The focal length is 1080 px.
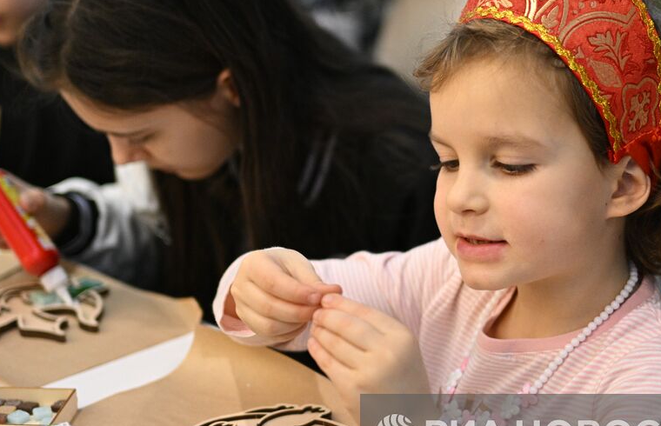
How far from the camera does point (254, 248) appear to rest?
5.46 feet

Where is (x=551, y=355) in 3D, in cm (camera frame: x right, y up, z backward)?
(22, -14, -108)

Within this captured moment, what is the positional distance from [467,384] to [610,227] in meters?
0.23

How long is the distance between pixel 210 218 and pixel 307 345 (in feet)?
2.12

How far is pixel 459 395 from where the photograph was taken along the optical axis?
113 centimetres

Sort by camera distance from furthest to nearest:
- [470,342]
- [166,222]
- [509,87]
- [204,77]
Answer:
[166,222]
[204,77]
[470,342]
[509,87]

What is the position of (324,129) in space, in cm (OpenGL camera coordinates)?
(-1, 13, -165)

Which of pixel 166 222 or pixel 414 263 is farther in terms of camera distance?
pixel 166 222

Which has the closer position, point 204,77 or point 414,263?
point 414,263

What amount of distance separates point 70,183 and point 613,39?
3.91 ft

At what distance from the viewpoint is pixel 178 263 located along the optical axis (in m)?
1.80

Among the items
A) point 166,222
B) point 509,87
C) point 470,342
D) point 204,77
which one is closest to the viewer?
point 509,87

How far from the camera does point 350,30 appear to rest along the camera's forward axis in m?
2.84

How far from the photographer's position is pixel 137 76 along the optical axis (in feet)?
4.88

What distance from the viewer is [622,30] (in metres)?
0.98

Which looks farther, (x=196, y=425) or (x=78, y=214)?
(x=78, y=214)

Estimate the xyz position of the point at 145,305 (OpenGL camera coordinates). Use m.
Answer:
(-0.25, -0.12, -1.45)

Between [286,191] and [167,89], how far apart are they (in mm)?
237

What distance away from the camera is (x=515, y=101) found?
3.19 feet

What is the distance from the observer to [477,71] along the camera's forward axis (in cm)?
99

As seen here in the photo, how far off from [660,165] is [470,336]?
0.28 metres

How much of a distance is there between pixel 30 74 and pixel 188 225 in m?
0.35

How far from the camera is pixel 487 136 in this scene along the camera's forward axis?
0.97 meters
